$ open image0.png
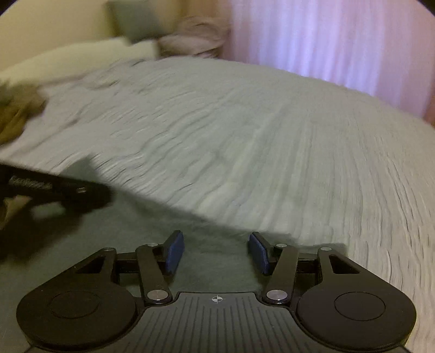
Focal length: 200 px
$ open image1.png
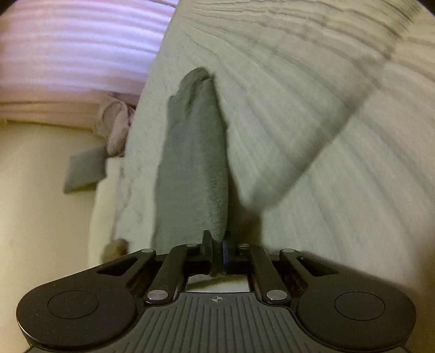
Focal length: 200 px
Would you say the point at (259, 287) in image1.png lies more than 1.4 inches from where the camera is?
yep
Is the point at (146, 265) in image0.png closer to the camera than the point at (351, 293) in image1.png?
nope
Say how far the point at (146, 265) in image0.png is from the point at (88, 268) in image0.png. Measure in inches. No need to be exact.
1
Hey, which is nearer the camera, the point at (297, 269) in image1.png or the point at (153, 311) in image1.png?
point at (153, 311) in image1.png
